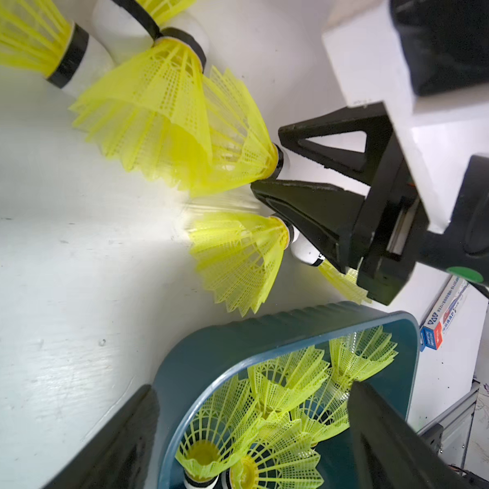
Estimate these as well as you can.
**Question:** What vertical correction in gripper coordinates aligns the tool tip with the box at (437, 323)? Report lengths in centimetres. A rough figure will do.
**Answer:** 19 centimetres down

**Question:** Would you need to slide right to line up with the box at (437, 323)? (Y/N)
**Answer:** Y

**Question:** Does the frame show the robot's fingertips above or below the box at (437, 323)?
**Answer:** below

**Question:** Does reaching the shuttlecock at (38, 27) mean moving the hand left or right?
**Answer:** left

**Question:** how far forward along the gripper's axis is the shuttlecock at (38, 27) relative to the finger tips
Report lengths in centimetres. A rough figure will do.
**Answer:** 7 centimetres

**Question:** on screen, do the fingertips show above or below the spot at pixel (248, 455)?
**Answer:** above

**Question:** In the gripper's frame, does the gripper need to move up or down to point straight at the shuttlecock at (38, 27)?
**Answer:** up

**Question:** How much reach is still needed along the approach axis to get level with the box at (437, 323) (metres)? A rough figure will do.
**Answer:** 0.24 metres

